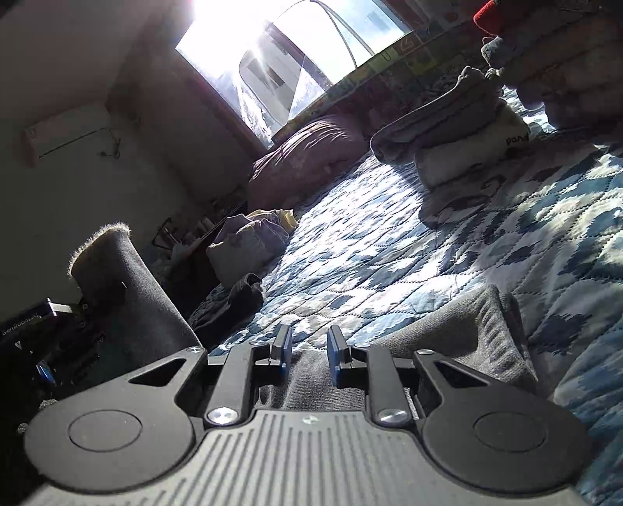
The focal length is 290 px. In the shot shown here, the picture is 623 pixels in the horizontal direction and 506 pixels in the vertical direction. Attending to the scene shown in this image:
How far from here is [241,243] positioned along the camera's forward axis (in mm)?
860

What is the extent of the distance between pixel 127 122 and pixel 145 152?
411 millimetres

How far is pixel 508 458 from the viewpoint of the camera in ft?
0.116

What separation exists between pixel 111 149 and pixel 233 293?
7.450ft

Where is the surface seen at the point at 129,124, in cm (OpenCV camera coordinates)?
(-166.6, -129.4, 212.8)

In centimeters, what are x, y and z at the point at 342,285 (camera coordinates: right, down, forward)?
(4.7, 3.0, 38.8)

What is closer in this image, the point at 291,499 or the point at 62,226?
the point at 291,499

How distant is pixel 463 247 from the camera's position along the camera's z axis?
0.865 feet

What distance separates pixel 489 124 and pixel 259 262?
69.7cm

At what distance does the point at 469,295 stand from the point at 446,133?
1.081 ft

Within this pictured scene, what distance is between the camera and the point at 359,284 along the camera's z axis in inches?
14.34

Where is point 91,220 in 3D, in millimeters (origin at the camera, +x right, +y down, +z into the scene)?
(-1543, -301, 1643)

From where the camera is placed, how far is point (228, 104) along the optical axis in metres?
1.876

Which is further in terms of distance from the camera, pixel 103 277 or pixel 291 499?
pixel 103 277

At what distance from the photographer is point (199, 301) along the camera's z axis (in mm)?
1553

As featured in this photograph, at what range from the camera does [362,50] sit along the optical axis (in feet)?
4.538

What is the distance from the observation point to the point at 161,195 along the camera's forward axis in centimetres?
215.8

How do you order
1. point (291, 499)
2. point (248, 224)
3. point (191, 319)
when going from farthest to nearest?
point (191, 319) → point (248, 224) → point (291, 499)

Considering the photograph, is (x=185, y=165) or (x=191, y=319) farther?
(x=185, y=165)

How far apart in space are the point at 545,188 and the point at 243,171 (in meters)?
2.200

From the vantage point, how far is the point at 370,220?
512 millimetres

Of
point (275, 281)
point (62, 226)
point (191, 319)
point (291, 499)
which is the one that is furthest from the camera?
point (62, 226)

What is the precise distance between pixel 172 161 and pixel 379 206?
238.3cm
